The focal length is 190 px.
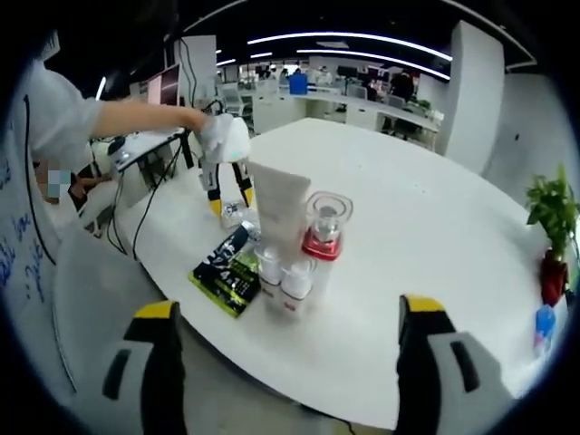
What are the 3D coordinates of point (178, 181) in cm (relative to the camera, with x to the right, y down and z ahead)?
(-34.1, -10.7, 51.1)

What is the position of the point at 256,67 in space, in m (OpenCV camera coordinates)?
(-0.864, -4.060, 3.971)

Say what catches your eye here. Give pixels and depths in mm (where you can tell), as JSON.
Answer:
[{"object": "red collar", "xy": [322, 246], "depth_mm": 169}, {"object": "pouch", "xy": [227, 270], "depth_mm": 287}, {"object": "potted plant", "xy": [551, 227]}, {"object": "white tube", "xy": [279, 207], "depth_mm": 170}]

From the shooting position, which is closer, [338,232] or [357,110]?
[338,232]

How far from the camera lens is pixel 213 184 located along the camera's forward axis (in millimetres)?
320

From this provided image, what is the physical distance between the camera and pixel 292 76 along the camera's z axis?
2.30 meters

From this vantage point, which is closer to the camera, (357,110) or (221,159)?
(221,159)

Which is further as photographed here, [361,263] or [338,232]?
[361,263]

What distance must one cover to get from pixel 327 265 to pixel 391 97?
3.74 metres

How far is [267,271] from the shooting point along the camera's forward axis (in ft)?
0.59

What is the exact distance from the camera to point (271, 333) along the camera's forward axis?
21.5 centimetres

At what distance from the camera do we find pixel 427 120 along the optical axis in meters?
2.06

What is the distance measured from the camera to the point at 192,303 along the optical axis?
0.24 m

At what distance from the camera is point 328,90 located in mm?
3128

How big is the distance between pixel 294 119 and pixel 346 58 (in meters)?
2.92

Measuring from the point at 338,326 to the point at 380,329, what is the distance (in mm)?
62

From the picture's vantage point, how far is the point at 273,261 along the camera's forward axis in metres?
0.17

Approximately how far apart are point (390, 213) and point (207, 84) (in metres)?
4.17
